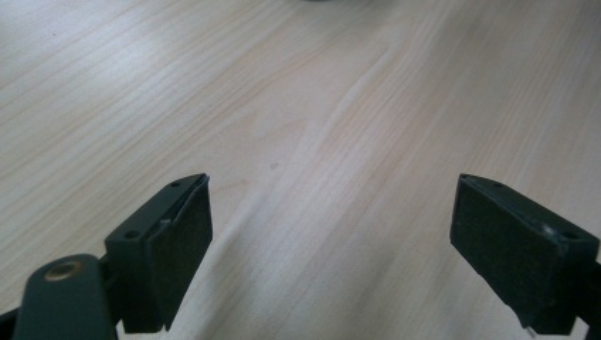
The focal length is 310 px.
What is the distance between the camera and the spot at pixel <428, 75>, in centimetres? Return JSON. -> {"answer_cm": 17}
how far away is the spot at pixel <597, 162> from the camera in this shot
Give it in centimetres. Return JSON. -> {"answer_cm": 14}
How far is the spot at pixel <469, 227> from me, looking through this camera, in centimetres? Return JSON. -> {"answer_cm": 8}
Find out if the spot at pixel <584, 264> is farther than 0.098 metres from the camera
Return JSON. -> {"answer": false}
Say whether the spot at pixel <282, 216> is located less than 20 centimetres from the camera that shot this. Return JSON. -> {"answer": true}
